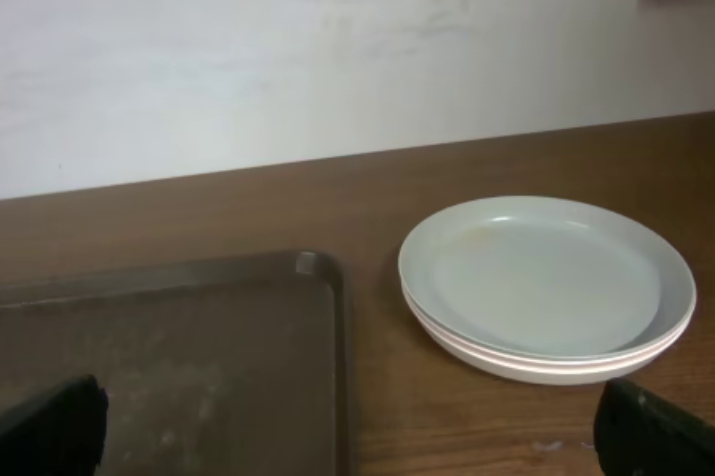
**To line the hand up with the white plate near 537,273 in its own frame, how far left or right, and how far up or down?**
right 13.8 cm; down 12.7 cm

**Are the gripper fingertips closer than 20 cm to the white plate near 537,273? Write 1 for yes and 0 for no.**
0

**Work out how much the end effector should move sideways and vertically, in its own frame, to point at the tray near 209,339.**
left 9.9 cm; down 16.3 cm

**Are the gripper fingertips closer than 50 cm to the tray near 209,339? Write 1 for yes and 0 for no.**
1

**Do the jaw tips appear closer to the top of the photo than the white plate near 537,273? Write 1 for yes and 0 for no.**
0

